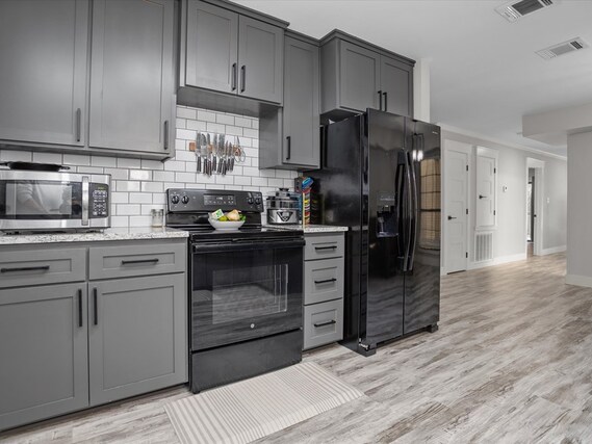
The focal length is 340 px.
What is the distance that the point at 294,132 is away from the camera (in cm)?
286

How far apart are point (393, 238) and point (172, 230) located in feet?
5.67

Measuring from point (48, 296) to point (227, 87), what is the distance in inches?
68.3

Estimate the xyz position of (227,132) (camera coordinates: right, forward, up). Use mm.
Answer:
(-582, 2843, 754)

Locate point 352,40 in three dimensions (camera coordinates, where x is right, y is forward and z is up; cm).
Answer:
(48, 297, 158)

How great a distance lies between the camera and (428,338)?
3.06m

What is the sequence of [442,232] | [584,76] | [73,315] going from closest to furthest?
[73,315] → [584,76] → [442,232]

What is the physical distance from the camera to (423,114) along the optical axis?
347 centimetres

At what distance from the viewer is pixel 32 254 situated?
1618 mm

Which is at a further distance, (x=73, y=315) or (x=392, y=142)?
(x=392, y=142)

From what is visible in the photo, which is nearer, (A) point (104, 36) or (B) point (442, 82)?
(A) point (104, 36)

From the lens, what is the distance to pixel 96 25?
2001mm

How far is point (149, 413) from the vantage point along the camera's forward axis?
1850mm

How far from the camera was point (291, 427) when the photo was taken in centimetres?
177

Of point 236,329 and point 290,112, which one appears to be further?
point 290,112

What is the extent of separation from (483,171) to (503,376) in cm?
529

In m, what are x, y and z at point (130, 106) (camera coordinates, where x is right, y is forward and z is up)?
(-1.06, 2.12, 0.74)

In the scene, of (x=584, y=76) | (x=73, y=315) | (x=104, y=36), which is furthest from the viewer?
(x=584, y=76)

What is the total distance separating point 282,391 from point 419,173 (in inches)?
81.1

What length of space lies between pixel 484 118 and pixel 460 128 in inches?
26.1

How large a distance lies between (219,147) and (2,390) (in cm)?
202

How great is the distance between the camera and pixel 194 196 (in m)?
2.57

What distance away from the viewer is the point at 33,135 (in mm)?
1844
